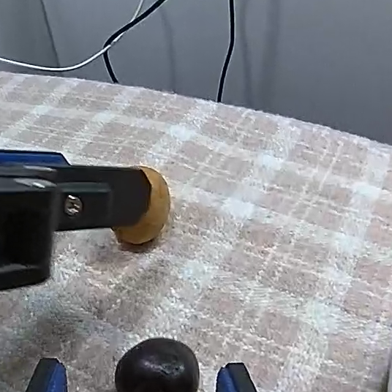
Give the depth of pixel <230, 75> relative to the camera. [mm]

About 434 mm from the camera.

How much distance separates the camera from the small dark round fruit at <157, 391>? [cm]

11.8 cm, roughly.

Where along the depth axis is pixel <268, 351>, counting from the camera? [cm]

14.4 cm, roughly.

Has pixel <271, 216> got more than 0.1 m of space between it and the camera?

Yes.

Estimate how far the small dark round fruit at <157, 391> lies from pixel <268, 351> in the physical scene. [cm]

Somewhere around 4.4 cm.

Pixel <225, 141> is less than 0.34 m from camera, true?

Yes.

